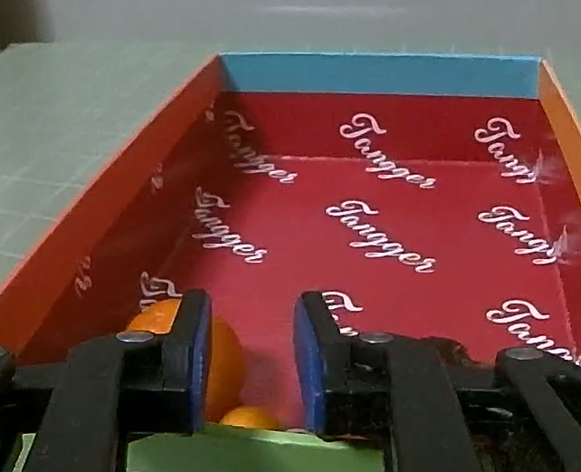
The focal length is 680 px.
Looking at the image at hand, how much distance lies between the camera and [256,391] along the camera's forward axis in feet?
0.70

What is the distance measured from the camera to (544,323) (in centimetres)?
23.1

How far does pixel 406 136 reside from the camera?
1.104 ft

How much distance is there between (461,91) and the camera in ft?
1.05

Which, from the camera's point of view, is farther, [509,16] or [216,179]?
[509,16]

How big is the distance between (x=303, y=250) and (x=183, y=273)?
0.05 m

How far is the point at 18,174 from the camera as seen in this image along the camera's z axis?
36.2 cm

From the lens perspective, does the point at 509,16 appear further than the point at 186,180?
Yes

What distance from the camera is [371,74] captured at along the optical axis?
0.33 m

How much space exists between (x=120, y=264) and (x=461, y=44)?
16.36 inches

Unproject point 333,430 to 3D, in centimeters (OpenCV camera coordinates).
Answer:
(0.7, 3.1, 10.5)

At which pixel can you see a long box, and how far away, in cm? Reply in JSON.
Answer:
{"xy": [108, 199], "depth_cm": 22.9}

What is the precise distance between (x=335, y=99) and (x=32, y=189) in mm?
168

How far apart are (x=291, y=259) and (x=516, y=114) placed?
136mm

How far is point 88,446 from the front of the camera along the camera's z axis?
2.91 inches

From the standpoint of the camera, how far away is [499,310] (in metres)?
0.24

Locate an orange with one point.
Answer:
(228,367)

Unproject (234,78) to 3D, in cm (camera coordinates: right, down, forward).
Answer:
(-2.8, -8.0, 33.8)

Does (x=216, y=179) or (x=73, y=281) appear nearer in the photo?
(x=73, y=281)
